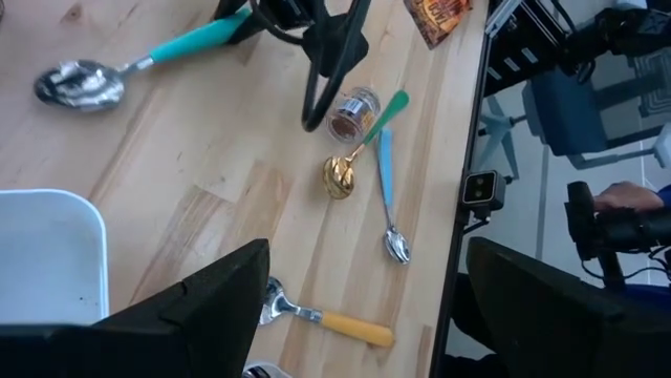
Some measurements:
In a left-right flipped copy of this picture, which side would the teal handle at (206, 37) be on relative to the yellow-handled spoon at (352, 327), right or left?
right
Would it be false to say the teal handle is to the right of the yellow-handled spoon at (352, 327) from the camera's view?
yes
